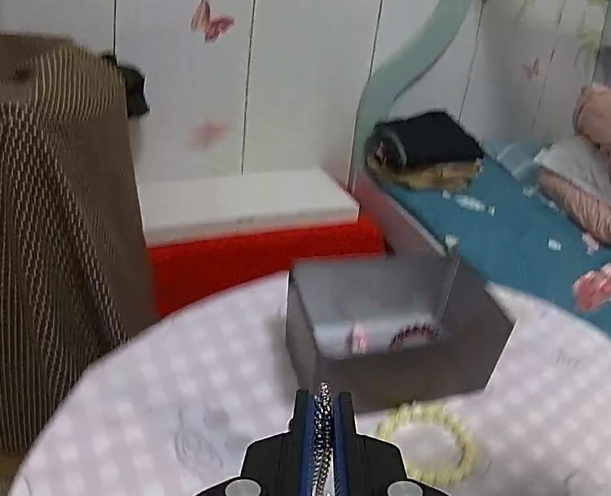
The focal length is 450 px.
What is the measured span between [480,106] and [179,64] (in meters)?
1.090

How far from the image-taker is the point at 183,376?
31.2cm

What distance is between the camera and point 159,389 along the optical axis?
0.299 m

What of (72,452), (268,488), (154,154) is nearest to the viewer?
(268,488)

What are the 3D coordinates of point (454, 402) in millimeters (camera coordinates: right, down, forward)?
(112, 114, 307)

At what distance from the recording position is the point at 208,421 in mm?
281

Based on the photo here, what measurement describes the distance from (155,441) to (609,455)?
0.336 metres

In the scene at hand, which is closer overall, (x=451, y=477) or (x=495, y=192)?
(x=451, y=477)

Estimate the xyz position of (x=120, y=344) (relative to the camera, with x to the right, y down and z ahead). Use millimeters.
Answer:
(-289, 145, 640)

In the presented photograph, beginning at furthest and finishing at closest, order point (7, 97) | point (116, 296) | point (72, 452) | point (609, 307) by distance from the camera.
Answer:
point (609, 307)
point (116, 296)
point (7, 97)
point (72, 452)

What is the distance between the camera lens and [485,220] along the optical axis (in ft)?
3.924

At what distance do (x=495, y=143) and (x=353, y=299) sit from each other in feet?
5.089

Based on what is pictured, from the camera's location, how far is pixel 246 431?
276 millimetres

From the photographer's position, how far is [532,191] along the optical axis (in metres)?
1.423

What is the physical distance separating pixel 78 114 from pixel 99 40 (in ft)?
2.075

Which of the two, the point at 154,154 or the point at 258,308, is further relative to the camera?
the point at 154,154

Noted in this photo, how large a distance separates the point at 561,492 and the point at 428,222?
96.9 centimetres

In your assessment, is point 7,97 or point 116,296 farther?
point 116,296

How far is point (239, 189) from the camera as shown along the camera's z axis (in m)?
1.324

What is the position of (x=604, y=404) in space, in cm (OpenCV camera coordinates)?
(25.6, 12.8, 30.2)

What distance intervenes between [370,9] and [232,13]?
431 millimetres

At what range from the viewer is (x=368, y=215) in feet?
4.339

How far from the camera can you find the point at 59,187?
52.5 centimetres
